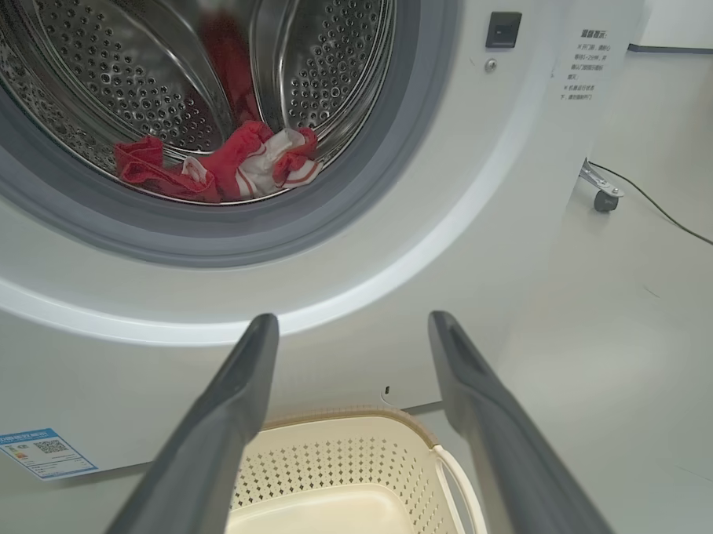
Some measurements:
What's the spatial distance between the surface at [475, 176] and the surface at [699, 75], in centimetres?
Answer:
281.8 cm
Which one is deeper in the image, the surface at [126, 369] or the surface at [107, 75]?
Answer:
the surface at [107, 75]
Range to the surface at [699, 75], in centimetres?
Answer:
213.5 cm
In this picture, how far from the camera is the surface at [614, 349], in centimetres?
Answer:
61.6 cm
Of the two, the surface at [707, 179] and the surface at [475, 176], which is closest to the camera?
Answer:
the surface at [475, 176]
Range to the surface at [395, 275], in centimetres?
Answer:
33.4 cm
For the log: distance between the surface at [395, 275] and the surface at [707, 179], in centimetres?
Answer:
127.2 cm
